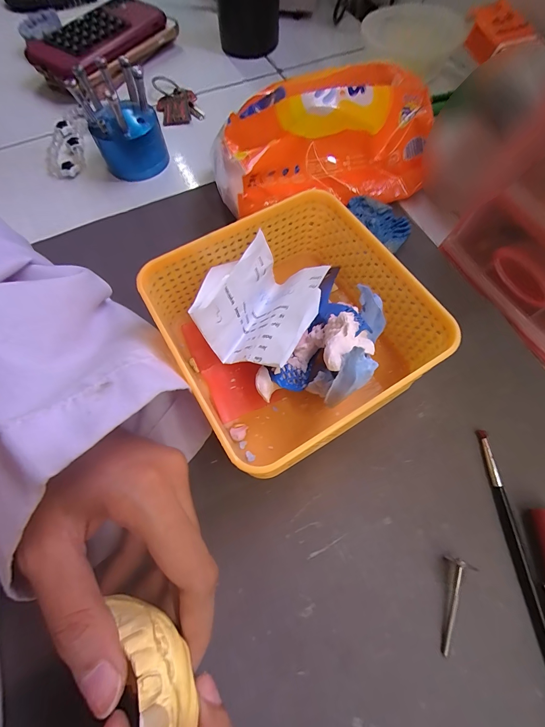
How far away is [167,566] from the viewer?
0.119 meters

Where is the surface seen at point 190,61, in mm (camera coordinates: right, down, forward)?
(-97, -357, 367)

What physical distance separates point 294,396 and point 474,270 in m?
0.176

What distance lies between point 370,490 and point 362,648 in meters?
0.075

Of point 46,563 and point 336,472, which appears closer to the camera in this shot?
point 46,563

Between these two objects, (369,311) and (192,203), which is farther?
(192,203)

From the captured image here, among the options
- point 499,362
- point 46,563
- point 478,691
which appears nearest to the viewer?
point 46,563

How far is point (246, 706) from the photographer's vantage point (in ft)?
0.484

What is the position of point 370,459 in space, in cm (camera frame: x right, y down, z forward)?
(6.1, 5.9, 19.3)

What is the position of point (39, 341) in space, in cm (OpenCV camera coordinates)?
(-12.0, -1.2, 15.9)

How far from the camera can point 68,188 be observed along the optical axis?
0.304 metres

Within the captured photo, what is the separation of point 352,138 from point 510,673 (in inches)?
13.41

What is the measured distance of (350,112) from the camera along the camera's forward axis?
22.6 centimetres

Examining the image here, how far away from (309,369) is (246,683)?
0.160m

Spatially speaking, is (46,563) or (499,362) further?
(499,362)

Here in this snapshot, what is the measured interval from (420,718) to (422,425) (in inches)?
5.54

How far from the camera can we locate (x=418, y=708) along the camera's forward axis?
14.7cm

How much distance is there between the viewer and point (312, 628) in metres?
0.160

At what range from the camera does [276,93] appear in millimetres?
221

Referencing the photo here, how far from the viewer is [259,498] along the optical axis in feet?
0.607

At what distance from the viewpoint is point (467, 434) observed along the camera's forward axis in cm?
19.7

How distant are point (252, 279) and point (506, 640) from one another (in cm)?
23.4

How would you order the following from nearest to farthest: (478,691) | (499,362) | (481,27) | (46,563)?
(46,563), (478,691), (499,362), (481,27)
